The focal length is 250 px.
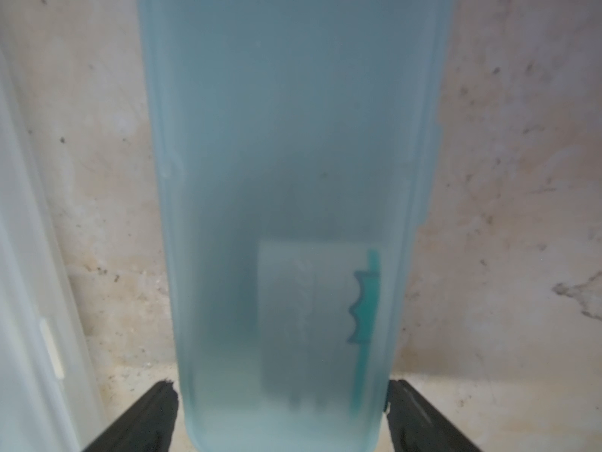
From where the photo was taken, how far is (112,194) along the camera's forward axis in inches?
3.33

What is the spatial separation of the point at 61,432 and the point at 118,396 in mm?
21

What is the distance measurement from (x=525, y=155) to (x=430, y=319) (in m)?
0.059

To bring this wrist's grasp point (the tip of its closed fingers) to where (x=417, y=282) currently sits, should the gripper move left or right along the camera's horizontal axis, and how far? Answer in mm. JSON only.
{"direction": "right", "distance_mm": 49}

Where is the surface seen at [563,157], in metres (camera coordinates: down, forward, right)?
(-0.020, 0.087, 0.081)

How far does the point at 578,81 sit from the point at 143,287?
6.06 inches

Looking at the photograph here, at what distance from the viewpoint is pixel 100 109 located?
78 millimetres

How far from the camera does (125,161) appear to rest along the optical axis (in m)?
0.082

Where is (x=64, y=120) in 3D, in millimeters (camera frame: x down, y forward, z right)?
(-32, 79, -78)

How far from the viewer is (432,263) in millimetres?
94

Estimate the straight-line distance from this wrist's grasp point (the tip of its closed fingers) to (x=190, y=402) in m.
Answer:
0.040

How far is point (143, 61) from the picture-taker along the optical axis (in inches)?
2.98

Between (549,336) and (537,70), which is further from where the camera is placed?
(549,336)

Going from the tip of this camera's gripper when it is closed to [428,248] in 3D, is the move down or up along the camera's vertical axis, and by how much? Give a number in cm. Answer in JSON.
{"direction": "up", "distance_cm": 4.8}

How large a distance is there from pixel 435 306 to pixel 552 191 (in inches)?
1.97

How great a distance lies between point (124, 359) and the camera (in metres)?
0.100

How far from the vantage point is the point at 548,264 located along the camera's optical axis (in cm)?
9.5

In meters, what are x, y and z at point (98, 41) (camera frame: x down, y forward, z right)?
(-0.052, 0.074, -0.061)

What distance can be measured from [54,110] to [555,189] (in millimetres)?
164

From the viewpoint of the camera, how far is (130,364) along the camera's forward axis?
100 millimetres

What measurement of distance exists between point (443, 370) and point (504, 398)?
30 mm

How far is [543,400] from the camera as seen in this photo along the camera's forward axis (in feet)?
0.357

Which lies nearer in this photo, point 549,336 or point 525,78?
point 525,78

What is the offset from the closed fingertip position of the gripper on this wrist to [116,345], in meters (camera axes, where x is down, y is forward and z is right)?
(-0.008, 0.006, -0.071)
